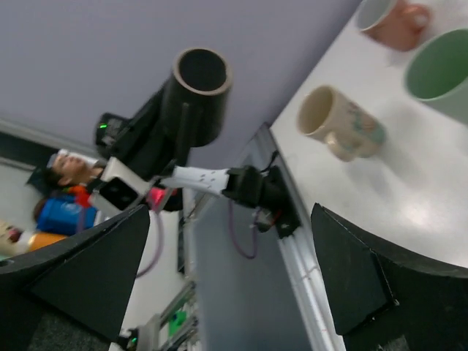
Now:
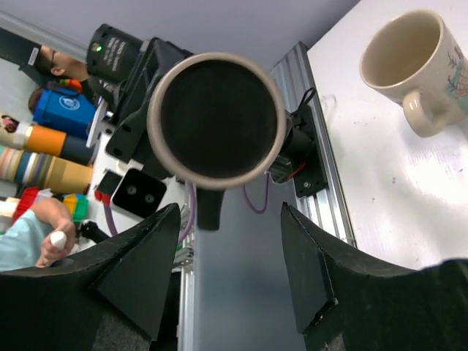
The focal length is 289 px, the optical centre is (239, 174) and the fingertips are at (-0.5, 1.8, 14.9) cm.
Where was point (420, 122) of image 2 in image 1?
[340, 152]
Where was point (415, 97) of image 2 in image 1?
[332, 136]
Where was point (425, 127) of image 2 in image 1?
[345, 154]
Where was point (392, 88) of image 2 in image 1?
[316, 133]
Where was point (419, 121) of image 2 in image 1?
[339, 151]
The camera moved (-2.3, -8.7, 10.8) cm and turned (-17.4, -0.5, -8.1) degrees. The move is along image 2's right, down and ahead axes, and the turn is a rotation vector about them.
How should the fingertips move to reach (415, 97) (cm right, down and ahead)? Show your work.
Same point in image 1: (332, 136)
Lens distortion: small
Corrected for the turn = (332, 136) rotated by (17.4, 0.5, 8.1) degrees = (354, 56)
Shift in x = 354 - 415 = -61 px
Pixels from centre = 354 - 239 = 115 px
Depth = (focal length * move right - pixels from centre * move ahead) / shift = (289 * (-2.3) - 115 * 10.8) / (-61) = (-664.7 - 1242) / (-61) = -1906.7 / (-61) = 31.3 cm
Right of the camera ≈ 19.3 cm
Down from the camera ≈ -8.5 cm
Offset = (right, down, depth) - fingertips = (19.3, -8.5, 31.3) - (-0.5, 1.8, 14.9) = (19.8, -10.3, 16.4) cm
Between the fingers? no
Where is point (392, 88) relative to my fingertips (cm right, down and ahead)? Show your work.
Same point in image 1: (316, 133)
Lens distortion: small
Corrected for the turn = (316, 133) rotated by (17.4, 0.5, 8.1) degrees = (338, 50)
Shift in x = 338 - 392 = -54 px
Pixels from centre = 338 - 239 = 99 px
Depth = (focal length * move right - pixels from centre * move ahead) / shift = (289 * (-2.3) - 99 * 10.8) / (-54) = (-664.7 - 1069.2) / (-54) = -1733.9 / (-54) = 32.1 cm
Right of the camera ≈ 17.1 cm
Down from the camera ≈ -9.6 cm
Offset = (right, down, depth) - fingertips = (17.1, -9.6, 32.1) - (-0.5, 1.8, 14.9) = (17.6, -11.4, 17.2) cm
Between the fingers? no
